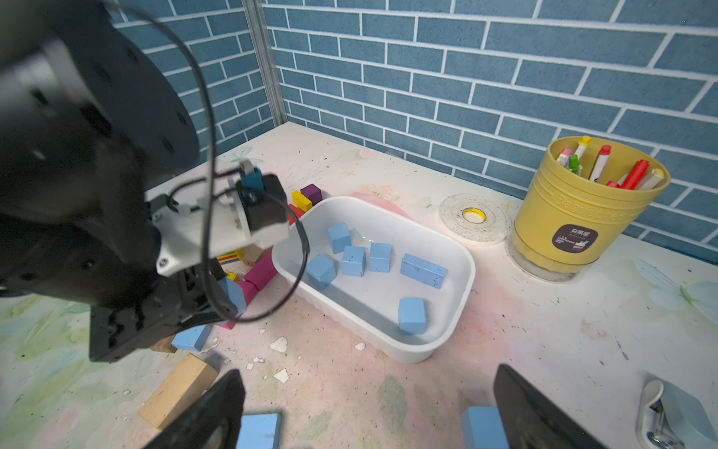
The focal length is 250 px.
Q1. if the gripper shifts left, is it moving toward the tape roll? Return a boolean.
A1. False

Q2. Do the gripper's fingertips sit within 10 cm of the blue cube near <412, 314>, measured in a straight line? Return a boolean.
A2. False

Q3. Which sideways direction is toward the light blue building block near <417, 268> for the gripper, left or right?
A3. Right

